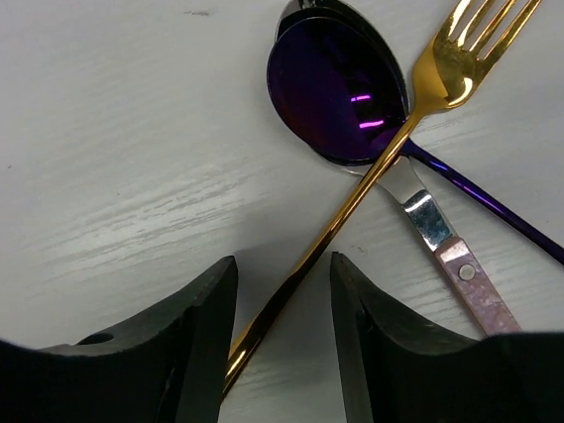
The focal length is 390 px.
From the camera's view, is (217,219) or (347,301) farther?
(217,219)

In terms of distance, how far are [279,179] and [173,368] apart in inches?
3.37

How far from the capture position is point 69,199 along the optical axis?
6.12 inches

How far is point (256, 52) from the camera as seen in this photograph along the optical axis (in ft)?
0.486

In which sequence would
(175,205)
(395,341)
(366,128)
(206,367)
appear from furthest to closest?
(175,205) > (366,128) > (206,367) > (395,341)

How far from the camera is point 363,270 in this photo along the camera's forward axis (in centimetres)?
15.1

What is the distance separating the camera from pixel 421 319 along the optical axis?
0.085m

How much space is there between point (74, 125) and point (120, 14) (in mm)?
46

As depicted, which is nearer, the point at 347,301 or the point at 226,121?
the point at 347,301

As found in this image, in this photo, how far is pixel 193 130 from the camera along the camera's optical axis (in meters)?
0.151

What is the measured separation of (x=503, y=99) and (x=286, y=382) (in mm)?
138

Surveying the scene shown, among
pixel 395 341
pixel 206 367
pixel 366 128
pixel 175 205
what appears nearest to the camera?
pixel 395 341

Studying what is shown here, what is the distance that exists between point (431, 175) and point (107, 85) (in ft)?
0.421

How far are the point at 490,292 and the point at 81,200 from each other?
16.1 cm

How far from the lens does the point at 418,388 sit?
5.0 centimetres

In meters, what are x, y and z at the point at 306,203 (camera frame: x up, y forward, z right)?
(0.003, 0.150, 0.010)

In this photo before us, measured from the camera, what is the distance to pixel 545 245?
0.467 ft

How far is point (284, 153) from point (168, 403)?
0.098 m

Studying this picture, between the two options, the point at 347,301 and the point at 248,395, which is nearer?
the point at 347,301

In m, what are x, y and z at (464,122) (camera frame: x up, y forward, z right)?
(0.034, 0.145, 0.069)

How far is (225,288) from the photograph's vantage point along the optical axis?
0.131m

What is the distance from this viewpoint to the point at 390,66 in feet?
0.427

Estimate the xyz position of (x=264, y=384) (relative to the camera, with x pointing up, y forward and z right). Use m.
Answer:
(-0.069, 0.156, -0.007)
